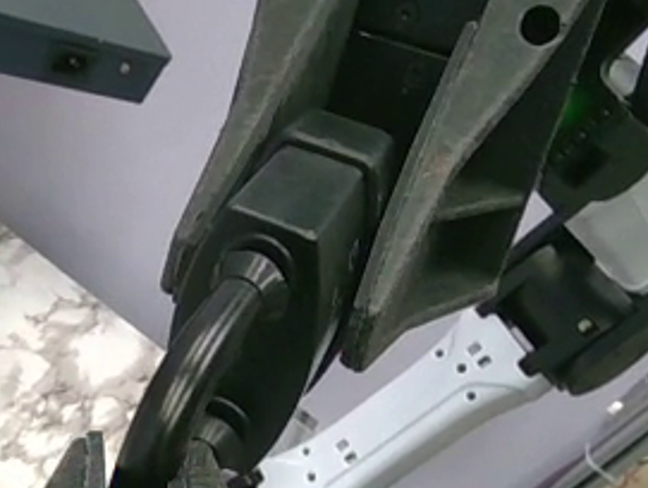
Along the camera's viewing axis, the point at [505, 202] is 224 millimeters out.
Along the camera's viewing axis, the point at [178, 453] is 135 millimeters out.
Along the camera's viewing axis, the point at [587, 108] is 344 millimeters out.
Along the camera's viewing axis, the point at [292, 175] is 176 millimeters out.
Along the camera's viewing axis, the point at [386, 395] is 611 millimeters out.
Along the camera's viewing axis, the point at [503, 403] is 591 millimeters out.
